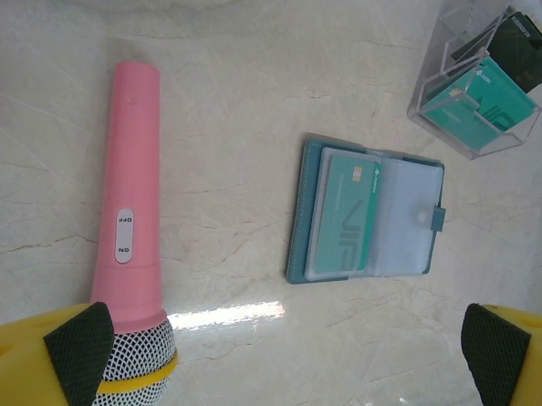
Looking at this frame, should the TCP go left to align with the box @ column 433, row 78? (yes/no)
no
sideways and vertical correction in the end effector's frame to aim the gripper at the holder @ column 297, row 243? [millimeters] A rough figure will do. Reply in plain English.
Shift 9 mm right and 73 mm down.
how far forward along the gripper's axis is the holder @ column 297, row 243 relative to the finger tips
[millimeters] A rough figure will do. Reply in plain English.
142 mm or so.
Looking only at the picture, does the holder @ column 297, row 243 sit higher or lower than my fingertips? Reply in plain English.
The holder @ column 297, row 243 is higher in the picture.
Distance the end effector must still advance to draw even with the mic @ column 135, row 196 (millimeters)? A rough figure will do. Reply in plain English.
Around 87 mm forward.
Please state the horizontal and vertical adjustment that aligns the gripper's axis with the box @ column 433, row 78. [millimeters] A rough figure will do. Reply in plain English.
Shift 125 mm right and 24 mm up.
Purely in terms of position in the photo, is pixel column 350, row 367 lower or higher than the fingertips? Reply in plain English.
In the photo, pixel column 350, row 367 appears lower than the fingertips.
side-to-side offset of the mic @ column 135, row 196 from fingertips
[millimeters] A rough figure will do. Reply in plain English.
Roughly 73 mm left for the mic @ column 135, row 196.
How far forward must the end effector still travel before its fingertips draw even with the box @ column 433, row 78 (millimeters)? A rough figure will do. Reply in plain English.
The box @ column 433, row 78 is 240 mm ahead.
